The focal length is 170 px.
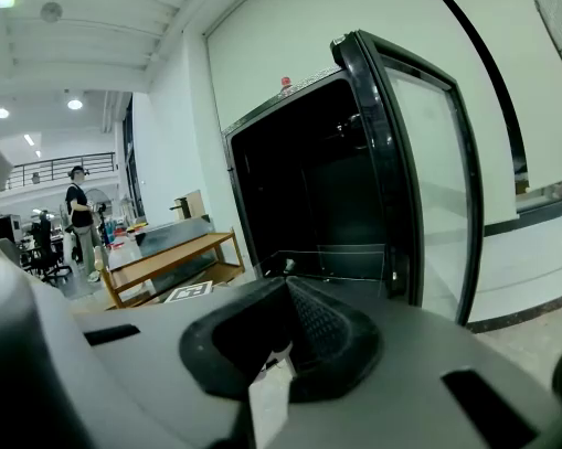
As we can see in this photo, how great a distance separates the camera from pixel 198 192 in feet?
4.017

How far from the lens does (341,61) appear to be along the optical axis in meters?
0.182

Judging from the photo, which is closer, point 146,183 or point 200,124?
point 200,124

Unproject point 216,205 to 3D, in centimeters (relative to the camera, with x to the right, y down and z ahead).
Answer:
(-48.9, -13.5, 122.2)

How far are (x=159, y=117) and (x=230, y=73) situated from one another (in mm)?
1098

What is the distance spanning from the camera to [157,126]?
58.80 inches

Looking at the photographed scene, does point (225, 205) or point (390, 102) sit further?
point (225, 205)

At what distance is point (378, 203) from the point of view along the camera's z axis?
0.502m

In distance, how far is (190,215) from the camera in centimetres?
127.6

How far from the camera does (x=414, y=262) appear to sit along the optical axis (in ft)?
0.618

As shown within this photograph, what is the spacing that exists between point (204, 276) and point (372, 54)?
4.029 ft

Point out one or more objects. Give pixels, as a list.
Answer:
- open door [424, 185]

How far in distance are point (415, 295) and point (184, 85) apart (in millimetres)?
1834

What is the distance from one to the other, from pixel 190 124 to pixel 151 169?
128.9 cm

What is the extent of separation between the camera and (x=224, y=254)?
118.4 centimetres

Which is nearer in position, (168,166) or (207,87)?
(207,87)

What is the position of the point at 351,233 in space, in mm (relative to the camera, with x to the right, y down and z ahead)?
(260, 37, 592)

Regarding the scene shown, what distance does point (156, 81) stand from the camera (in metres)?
1.348
